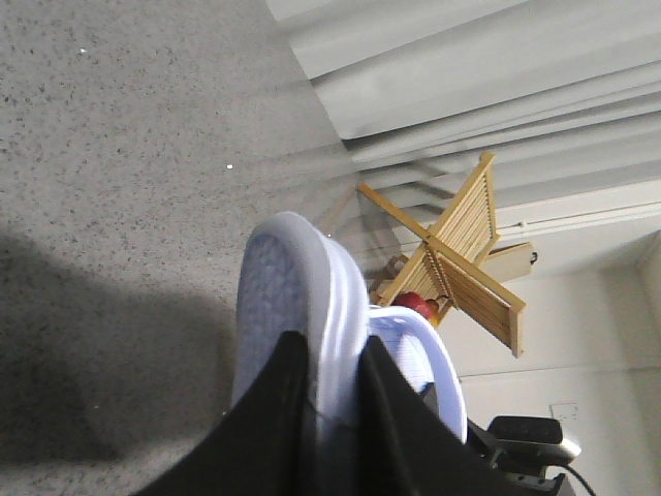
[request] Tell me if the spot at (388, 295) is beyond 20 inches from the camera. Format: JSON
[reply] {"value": true}
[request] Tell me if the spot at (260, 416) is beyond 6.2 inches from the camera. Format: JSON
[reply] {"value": false}
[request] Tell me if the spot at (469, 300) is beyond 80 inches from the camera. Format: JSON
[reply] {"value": false}
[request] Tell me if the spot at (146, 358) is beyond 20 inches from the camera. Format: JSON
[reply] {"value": false}
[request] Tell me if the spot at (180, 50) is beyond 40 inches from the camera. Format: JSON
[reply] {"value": false}
